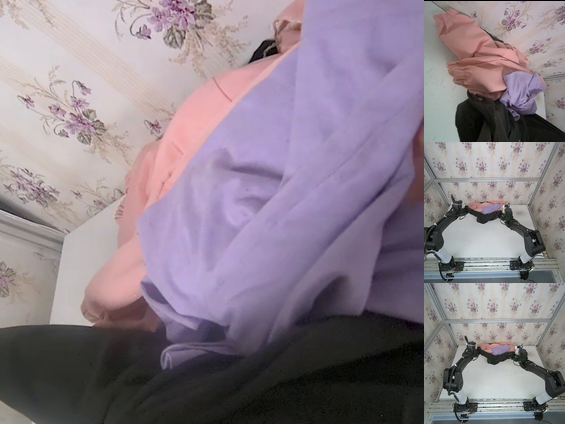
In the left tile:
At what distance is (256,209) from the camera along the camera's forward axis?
0.216m

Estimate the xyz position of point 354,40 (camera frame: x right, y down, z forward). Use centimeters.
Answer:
(6.1, -7.2, 21.0)

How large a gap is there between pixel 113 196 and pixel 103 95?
20.4 centimetres

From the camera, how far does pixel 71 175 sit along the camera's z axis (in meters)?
0.643

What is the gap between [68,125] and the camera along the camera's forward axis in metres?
0.551

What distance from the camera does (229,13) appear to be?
1.357ft

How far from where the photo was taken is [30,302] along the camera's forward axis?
0.735m

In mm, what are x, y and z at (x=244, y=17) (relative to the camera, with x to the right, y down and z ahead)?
(24, -174, 417)

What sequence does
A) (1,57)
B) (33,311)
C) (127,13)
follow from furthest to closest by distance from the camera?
1. (33,311)
2. (1,57)
3. (127,13)

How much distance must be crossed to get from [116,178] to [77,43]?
0.224 m

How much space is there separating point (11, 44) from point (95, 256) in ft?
1.050

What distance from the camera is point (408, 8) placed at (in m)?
0.200

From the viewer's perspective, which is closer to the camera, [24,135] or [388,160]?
[388,160]

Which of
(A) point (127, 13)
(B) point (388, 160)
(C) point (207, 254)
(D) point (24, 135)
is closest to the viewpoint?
(B) point (388, 160)

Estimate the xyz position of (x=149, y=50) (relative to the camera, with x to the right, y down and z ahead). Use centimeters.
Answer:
(-7.5, -16.7, 45.1)

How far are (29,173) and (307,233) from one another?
59.5 cm

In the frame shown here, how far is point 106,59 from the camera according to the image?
463 mm

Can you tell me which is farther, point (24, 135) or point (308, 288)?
point (24, 135)

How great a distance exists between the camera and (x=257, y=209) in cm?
21.6

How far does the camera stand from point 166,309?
0.761 feet

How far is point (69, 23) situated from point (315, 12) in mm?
310

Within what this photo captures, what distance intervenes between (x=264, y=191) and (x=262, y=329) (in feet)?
0.221

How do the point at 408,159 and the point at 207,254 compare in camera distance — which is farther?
the point at 207,254
